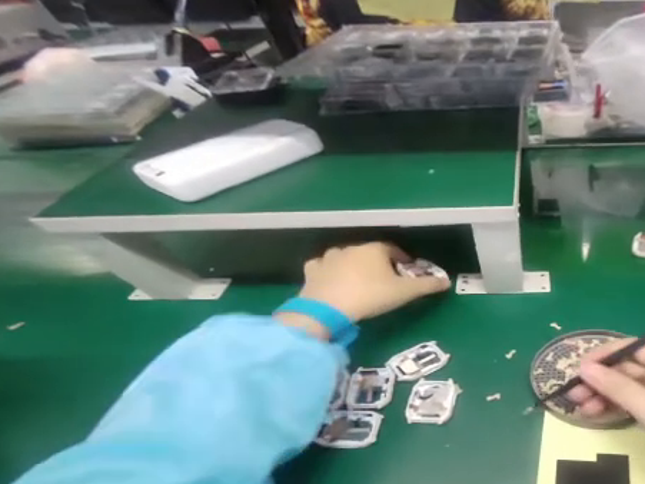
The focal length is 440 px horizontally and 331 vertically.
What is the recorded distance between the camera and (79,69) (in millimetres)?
1258

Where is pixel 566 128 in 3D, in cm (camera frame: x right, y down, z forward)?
(37.3, -25.8, 69.3)

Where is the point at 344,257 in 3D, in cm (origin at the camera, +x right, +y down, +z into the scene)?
(1.8, 1.7, 41.8)

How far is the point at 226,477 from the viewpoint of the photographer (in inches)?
10.54

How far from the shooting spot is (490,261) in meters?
0.40

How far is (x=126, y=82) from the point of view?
45.75 inches

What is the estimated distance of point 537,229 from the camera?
807 mm

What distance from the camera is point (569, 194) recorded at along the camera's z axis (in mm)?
780

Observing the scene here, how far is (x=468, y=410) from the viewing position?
33.7cm

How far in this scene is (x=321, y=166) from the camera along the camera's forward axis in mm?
496

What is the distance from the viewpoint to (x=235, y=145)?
49.3 centimetres
